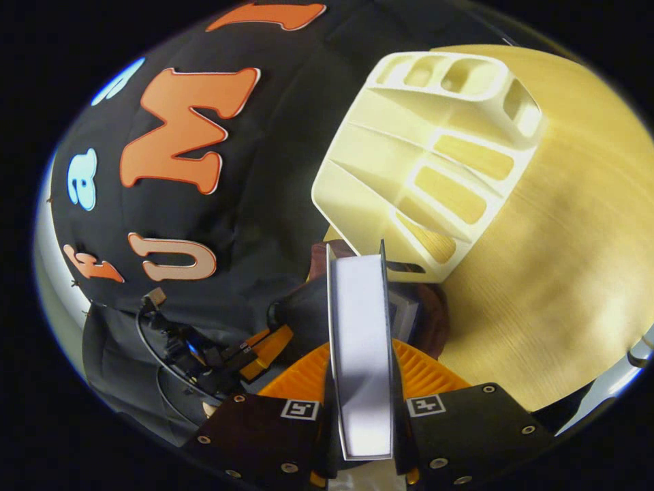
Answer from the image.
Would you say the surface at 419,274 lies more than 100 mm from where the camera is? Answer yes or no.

Yes

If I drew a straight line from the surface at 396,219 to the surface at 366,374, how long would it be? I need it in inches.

14.4 in

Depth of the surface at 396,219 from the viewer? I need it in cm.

42.1 cm

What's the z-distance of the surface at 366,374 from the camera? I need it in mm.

109 mm

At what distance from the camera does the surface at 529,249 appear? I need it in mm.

178 mm

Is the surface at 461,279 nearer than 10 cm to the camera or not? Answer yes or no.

No

